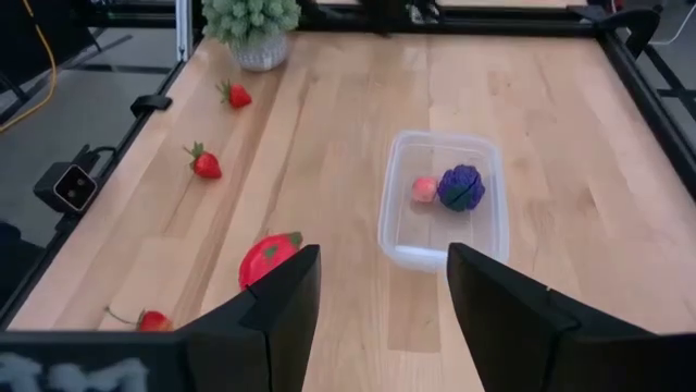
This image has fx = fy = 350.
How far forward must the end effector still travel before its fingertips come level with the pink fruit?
0.280m
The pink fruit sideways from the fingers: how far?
Right: 0.073m
